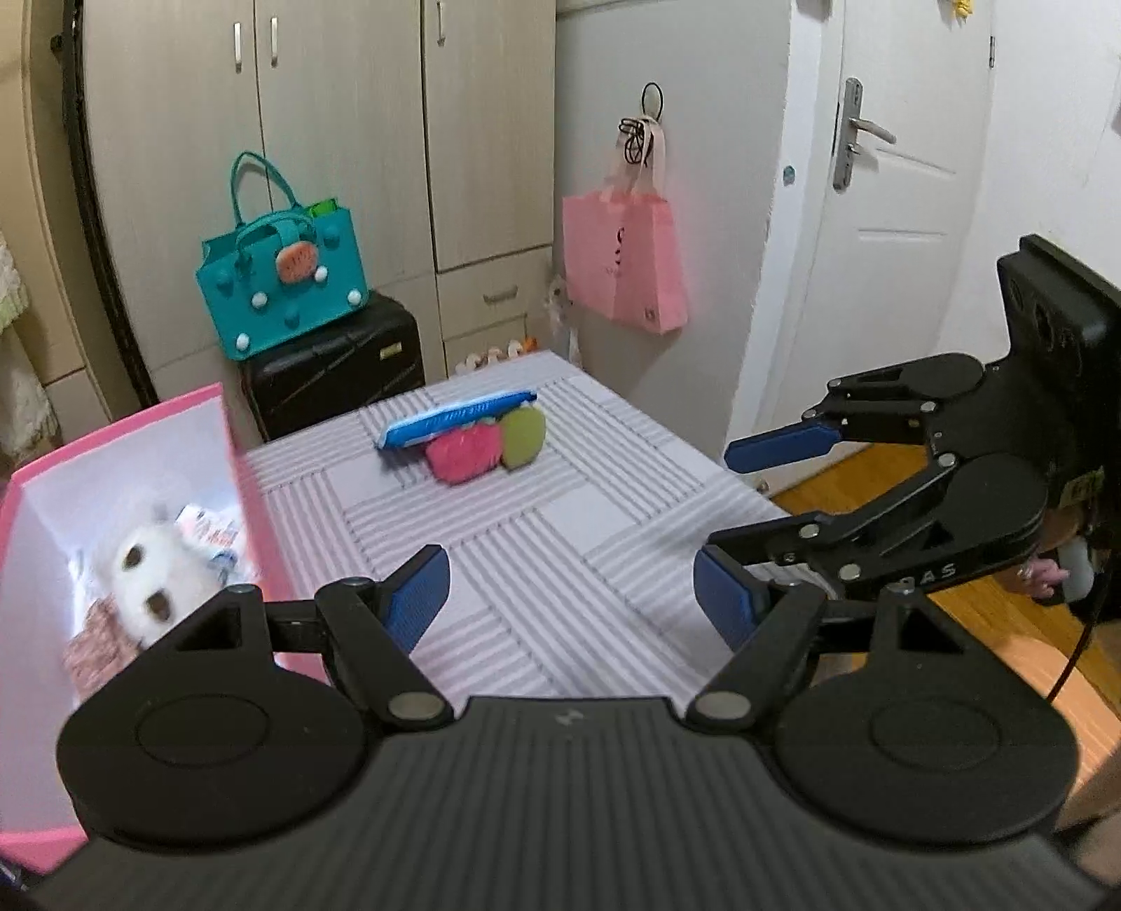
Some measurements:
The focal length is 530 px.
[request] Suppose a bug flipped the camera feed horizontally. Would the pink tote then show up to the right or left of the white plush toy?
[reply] left
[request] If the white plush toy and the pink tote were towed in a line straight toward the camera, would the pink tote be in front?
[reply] no
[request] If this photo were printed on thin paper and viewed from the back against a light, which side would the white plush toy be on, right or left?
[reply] right
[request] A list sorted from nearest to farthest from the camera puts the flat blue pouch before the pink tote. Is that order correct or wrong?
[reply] correct
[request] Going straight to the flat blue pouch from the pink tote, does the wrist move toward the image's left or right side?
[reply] left
